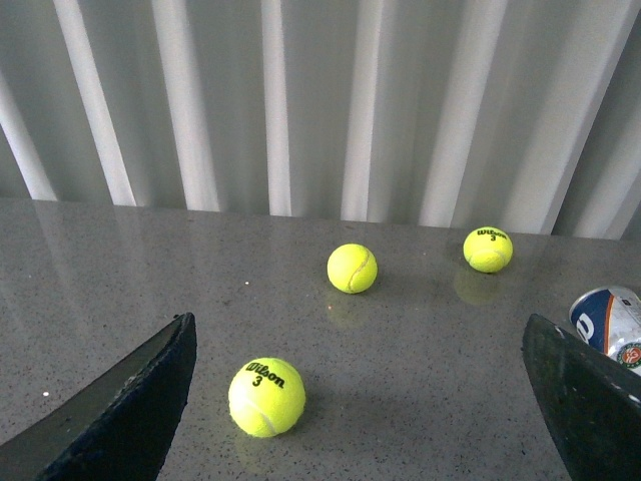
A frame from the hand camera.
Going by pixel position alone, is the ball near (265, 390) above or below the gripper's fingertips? below
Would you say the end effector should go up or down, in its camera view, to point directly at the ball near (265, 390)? down
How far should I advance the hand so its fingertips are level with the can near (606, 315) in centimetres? about 24.3 centimeters
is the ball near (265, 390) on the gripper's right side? no
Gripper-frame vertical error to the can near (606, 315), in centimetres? down by 19.8 centimeters
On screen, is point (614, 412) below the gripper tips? yes
